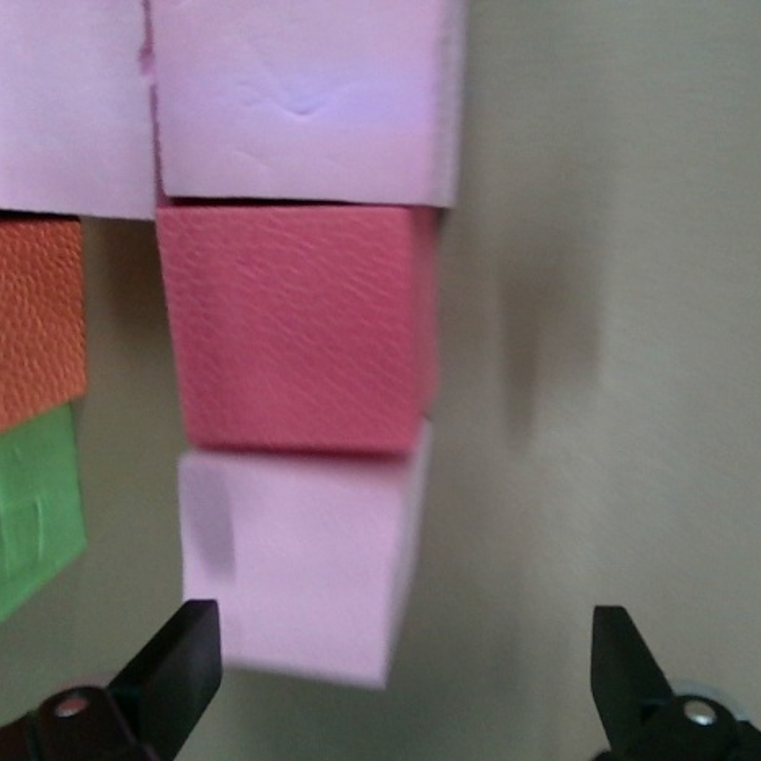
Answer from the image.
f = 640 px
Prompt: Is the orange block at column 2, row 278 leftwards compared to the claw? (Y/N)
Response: Y.

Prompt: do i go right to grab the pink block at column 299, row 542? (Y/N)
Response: N.

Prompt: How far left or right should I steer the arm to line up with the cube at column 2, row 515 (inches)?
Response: Left 5.0 inches.

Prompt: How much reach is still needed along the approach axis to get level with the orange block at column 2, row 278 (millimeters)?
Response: 18 millimeters.

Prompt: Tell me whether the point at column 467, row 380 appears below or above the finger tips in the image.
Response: Above.

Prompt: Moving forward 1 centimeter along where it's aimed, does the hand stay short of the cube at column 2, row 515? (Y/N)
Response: Y.

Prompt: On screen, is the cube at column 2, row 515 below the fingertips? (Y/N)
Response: N.

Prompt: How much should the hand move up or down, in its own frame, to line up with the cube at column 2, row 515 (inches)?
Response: Up 0.9 inches.

